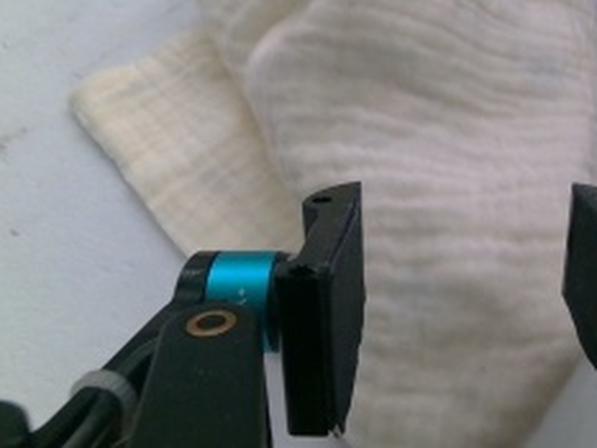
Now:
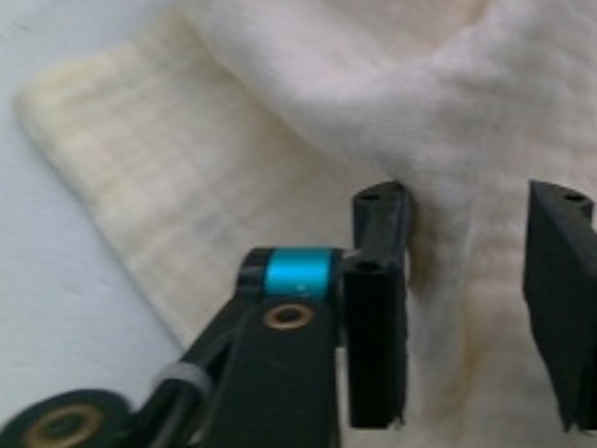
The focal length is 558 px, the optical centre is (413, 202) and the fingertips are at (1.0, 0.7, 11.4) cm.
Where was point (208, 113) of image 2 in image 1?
[209, 102]
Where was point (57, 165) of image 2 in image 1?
[99, 141]
